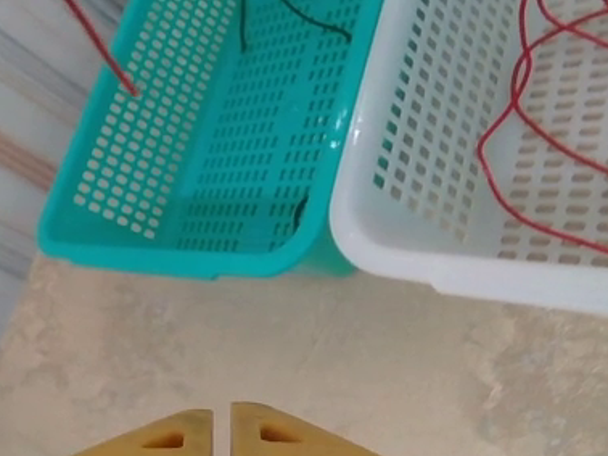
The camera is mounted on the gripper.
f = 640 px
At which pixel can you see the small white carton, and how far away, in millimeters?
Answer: There isn't a small white carton in this view.
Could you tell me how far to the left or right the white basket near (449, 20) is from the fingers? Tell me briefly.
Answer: Close to 130 mm right.
